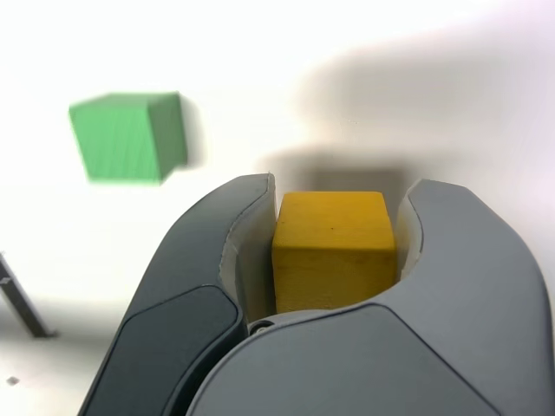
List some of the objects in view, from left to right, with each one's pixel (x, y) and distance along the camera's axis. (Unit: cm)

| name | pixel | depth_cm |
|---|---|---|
| black metal bar | [39, 325] | 29.8 |
| green cube | [124, 137] | 16.1 |

